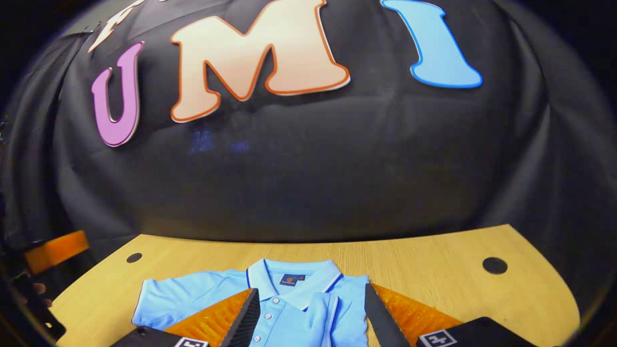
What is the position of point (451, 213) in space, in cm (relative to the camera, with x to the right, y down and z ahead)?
(31.9, 9.0, 39.2)

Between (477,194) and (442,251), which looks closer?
(442,251)

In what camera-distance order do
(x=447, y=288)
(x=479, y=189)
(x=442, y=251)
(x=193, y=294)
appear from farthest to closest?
1. (x=479, y=189)
2. (x=442, y=251)
3. (x=193, y=294)
4. (x=447, y=288)

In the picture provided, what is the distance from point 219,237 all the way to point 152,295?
0.778ft

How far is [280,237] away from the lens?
447 millimetres

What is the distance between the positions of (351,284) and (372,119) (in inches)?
12.32

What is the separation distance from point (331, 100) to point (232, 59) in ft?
0.695

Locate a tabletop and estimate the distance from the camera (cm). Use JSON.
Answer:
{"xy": [133, 258], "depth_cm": 39.4}

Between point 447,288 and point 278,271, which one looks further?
point 278,271

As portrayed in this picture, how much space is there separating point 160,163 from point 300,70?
1.183 ft

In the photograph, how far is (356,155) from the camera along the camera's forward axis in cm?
37.4

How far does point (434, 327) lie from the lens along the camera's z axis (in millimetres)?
63

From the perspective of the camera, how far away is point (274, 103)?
14.12 inches

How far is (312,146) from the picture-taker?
1.236 feet

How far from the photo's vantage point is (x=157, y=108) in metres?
0.356

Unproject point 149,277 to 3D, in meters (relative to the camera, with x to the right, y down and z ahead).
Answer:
(-0.363, 0.248, 0.324)

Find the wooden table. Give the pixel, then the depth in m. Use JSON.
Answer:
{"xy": [430, 253], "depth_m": 0.334}

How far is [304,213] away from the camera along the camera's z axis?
420mm

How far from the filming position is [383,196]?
15.47 inches
